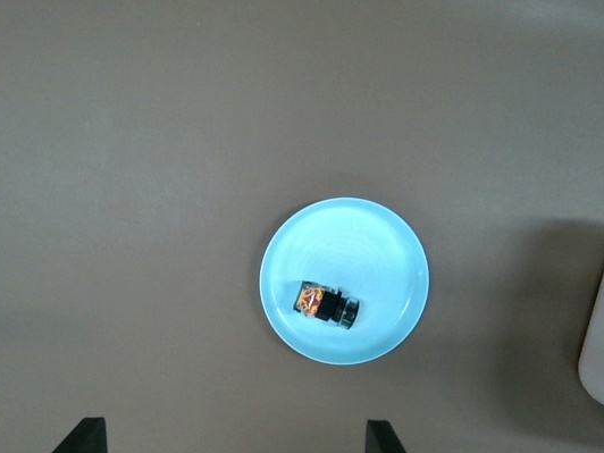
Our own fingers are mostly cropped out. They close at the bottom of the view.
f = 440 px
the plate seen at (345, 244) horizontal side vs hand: Right.
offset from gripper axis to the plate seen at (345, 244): Right: 0.102 m, up: 0.070 m.
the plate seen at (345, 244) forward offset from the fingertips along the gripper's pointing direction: 0.337 m.
